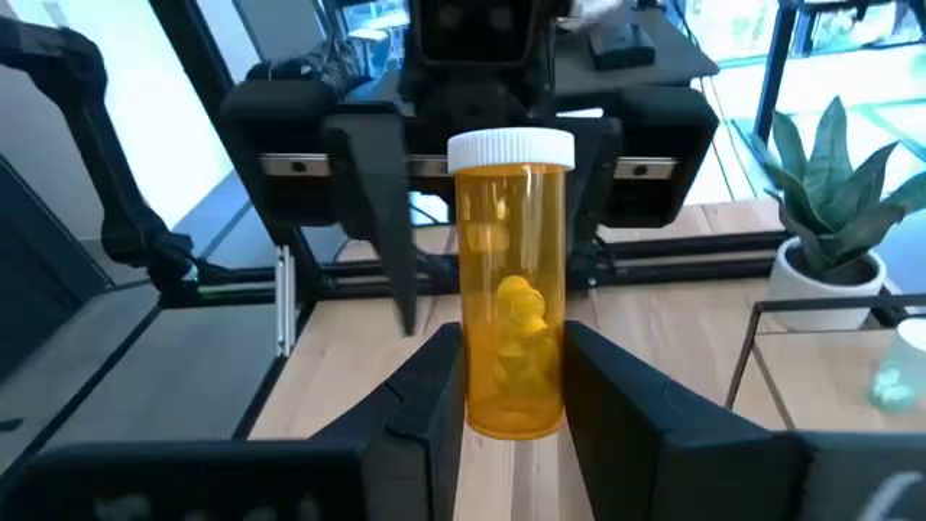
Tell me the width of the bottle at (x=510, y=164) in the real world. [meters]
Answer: 0.022 m
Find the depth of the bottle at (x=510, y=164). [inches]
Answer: 3.6 in
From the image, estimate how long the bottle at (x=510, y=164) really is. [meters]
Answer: 0.063 m
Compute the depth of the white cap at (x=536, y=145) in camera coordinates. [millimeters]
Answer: 91 mm
